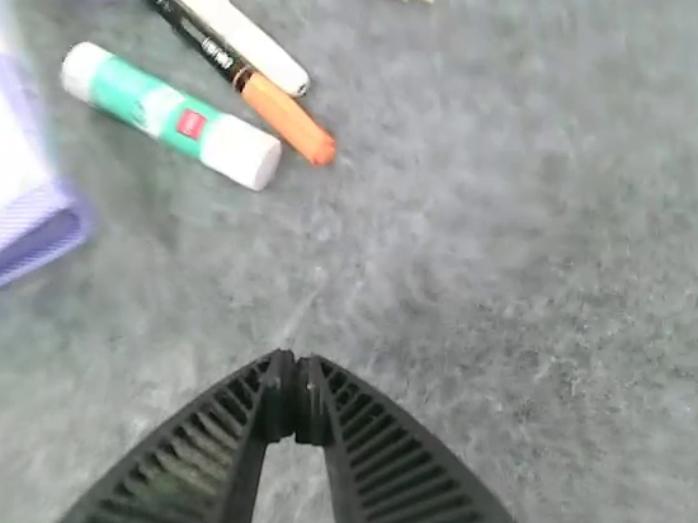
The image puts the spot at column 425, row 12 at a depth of 238 mm.
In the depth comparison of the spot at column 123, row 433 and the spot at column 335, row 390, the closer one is the spot at column 335, row 390.
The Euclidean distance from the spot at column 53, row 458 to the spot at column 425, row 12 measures 214 mm.
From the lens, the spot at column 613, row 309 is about 201 mm away.
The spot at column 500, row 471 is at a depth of 182 mm.
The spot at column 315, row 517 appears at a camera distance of 175 mm.
